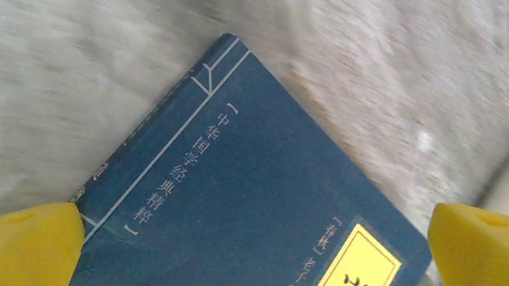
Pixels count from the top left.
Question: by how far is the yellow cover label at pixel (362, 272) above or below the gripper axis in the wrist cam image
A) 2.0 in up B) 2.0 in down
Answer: B

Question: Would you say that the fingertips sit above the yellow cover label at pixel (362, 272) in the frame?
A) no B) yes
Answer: B

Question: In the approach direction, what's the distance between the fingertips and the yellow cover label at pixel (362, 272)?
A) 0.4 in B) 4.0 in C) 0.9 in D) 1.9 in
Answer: C

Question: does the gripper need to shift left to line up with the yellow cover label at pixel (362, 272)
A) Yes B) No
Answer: B

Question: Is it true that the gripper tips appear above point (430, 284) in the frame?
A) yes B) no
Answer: A

